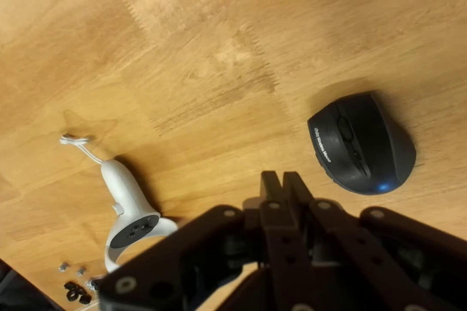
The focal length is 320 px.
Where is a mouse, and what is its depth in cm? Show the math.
Location: (364, 145)
Edge pixels: (328, 105), (395, 188)
Span in the image = sqrt((395 - 328)**2 + (188 - 105)**2) = 107 px
True span ~ 8.8 cm
Distance from the camera = focal length * true span / span in the image = 320 * 8.8 / 107 = 26.3 cm
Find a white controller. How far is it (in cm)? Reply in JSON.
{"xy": [128, 194], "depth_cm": 35.6}
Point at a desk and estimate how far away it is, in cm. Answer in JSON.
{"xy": [202, 77], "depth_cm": 28.2}
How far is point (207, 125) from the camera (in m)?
0.310
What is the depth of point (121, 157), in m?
0.367
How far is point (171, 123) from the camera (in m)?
0.320
